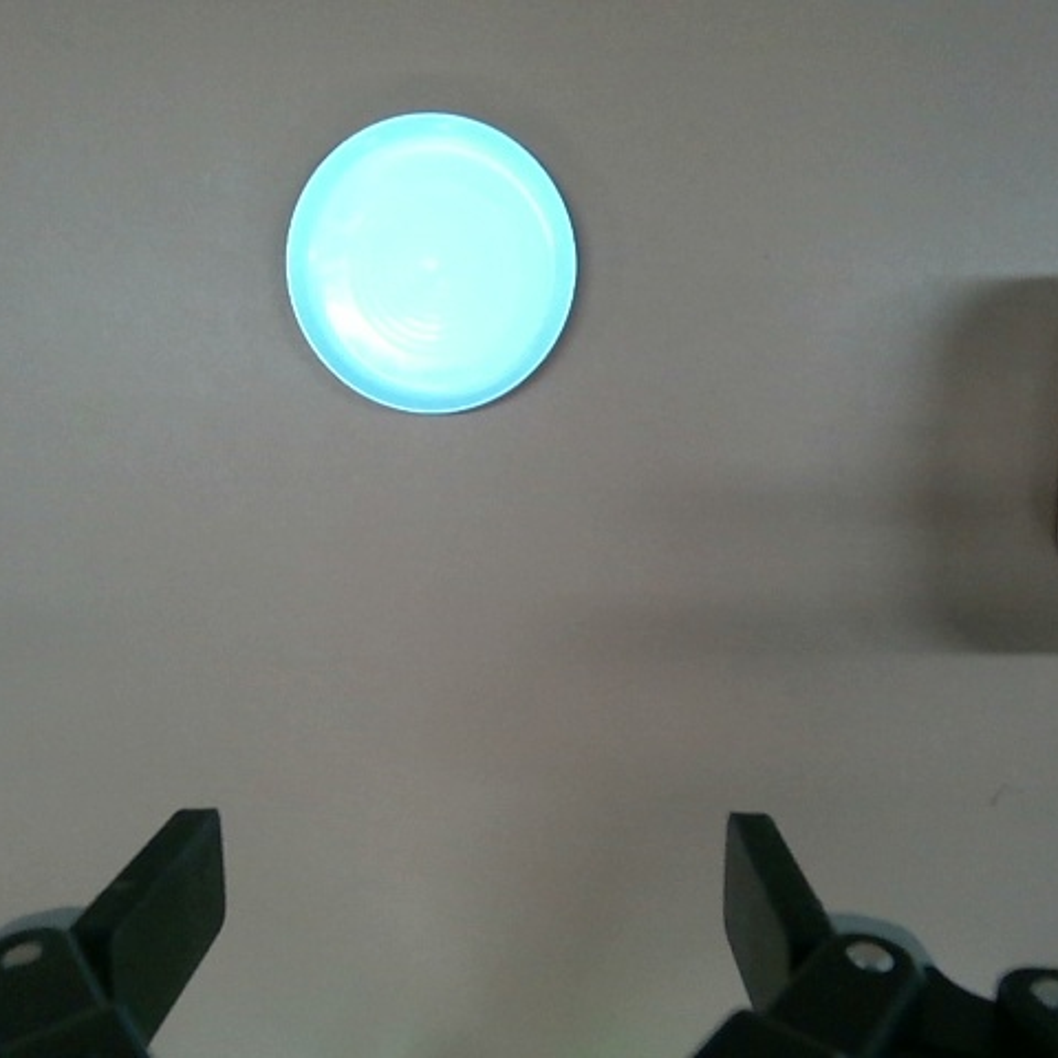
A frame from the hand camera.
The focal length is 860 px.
* **the blue plate_width:** 186mm
* **the blue plate depth:** 556mm
